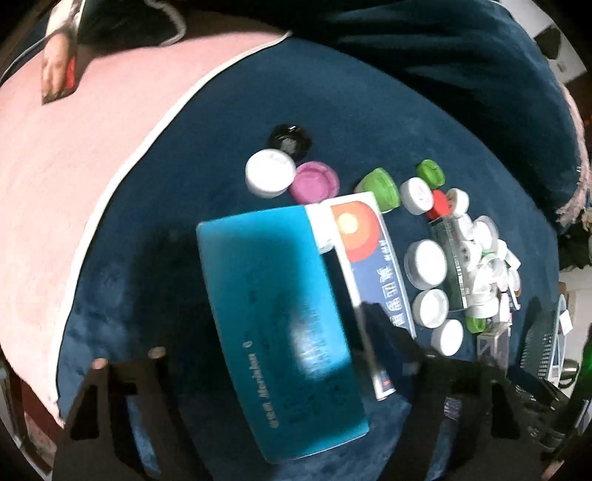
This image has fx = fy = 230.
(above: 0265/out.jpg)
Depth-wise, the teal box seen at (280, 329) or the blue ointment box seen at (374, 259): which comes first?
the teal box

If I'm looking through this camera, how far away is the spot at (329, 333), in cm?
about 9.2 centimetres

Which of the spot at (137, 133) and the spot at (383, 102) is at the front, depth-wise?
the spot at (137, 133)

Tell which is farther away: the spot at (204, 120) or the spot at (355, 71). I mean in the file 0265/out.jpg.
the spot at (355, 71)

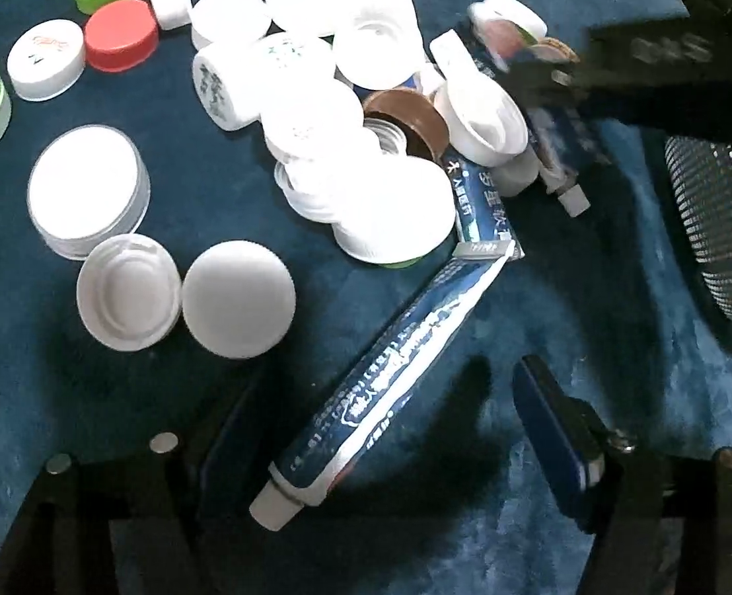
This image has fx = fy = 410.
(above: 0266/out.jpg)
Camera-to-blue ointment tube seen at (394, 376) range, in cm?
about 11.0 centimetres

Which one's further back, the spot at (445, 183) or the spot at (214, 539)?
the spot at (445, 183)

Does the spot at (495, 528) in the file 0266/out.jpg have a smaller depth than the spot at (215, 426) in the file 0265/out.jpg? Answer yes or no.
no

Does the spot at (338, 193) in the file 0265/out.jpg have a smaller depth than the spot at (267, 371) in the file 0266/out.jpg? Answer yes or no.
no

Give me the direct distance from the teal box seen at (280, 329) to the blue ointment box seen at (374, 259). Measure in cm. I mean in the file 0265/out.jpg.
about 6.6 centimetres

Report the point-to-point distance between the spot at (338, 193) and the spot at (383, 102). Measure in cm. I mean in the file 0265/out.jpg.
about 15.5 centimetres

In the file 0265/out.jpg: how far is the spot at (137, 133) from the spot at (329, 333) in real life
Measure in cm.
about 17.4 centimetres

